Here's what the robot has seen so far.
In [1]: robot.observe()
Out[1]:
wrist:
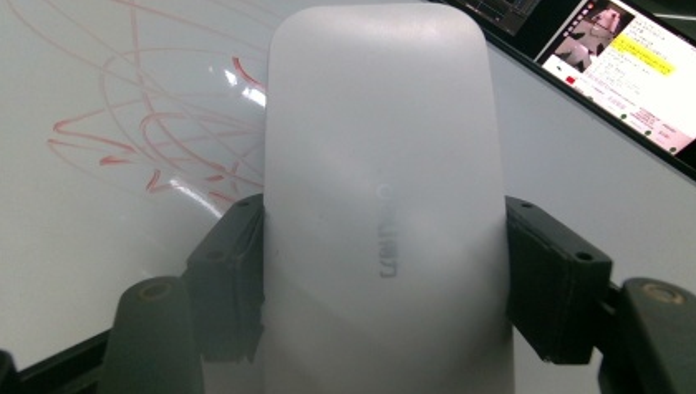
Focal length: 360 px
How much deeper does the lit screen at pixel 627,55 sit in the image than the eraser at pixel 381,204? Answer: 48.4 inches
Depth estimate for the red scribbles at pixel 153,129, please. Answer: 4.9 inches
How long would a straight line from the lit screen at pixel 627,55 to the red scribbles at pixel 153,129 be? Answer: 66.6 inches
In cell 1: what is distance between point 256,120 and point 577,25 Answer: 64.6 inches
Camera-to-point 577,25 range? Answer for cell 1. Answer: 53.1 inches
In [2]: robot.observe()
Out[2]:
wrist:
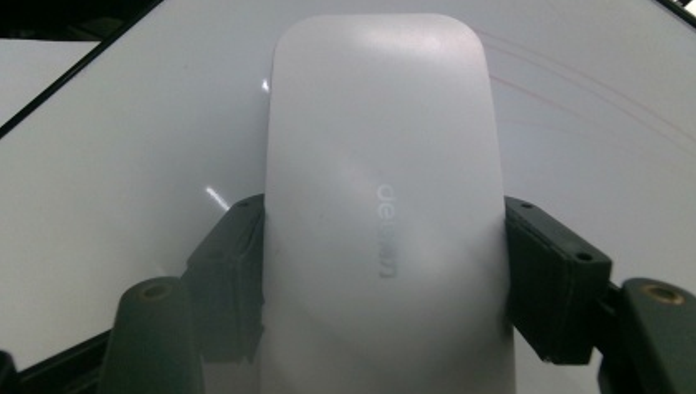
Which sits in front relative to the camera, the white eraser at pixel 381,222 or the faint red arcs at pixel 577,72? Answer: the white eraser
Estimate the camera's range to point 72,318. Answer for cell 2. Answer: 4.6 inches
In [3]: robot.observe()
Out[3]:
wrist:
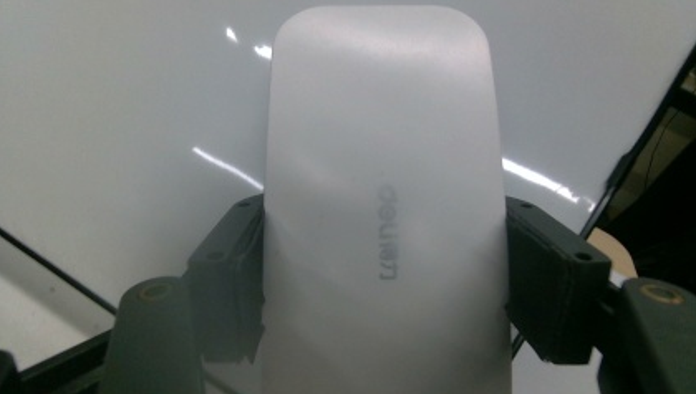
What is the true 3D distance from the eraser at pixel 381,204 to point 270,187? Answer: 1.1 inches
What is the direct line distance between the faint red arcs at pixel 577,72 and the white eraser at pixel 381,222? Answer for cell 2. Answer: 4.0 inches
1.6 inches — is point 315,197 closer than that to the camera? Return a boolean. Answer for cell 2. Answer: false
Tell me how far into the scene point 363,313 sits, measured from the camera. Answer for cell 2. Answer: 3.2 inches
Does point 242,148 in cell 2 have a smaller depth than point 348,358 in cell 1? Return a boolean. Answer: false
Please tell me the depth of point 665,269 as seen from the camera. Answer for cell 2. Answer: 4.5 inches
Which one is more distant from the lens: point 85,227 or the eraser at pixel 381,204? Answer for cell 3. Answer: point 85,227
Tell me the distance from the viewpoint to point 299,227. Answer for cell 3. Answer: 3.4 inches
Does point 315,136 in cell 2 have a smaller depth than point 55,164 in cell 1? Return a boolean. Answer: true
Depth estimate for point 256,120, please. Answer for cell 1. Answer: 4.9 inches
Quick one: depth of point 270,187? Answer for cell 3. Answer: 3.5 inches
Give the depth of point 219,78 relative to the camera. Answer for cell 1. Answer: 5.0 inches
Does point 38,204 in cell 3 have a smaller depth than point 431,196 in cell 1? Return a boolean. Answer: false
